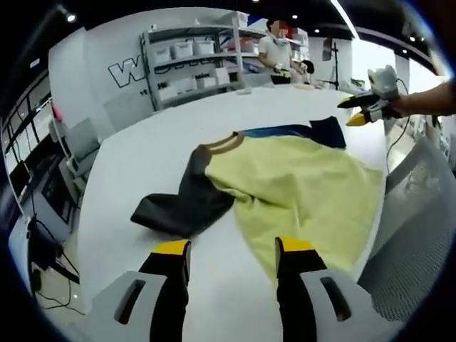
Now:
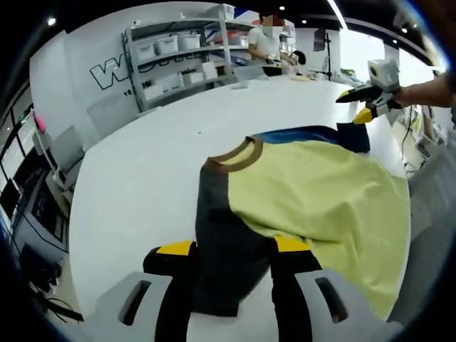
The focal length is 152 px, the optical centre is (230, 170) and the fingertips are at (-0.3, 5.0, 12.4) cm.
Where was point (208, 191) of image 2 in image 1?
[193, 164]
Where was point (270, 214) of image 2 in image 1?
[231, 179]
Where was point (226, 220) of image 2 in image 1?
[200, 181]
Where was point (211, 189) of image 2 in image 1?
[196, 163]
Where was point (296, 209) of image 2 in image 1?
[252, 177]
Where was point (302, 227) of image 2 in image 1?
[252, 189]
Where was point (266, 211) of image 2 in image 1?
[229, 177]
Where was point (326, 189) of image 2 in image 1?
[284, 168]
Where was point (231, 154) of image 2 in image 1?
[218, 143]
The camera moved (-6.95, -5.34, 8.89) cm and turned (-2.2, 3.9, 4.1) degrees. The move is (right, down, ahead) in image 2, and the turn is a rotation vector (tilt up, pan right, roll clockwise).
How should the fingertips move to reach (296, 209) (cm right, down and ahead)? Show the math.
In image 1: (252, 177)
Lens distortion: too large to triangulate
Depth: about 18.7 cm
Right of the camera: about 8.8 cm
Down from the camera: about 5.3 cm
Offset = (right, down, depth) - fingertips = (8.8, 5.3, 18.7) - (-0.3, 5.0, 12.4) = (9.1, 0.3, 6.3) cm
Between the fingers? no
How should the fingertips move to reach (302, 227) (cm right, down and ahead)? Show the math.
In image 1: (252, 189)
Lens distortion: too large to triangulate
Depth: about 17.0 cm
Right of the camera: about 9.2 cm
Down from the camera: about 7.3 cm
Offset = (right, down, depth) - fingertips = (9.2, 7.3, 17.0) - (-0.3, 5.0, 12.4) = (9.5, 2.3, 4.6) cm
Between the fingers? no
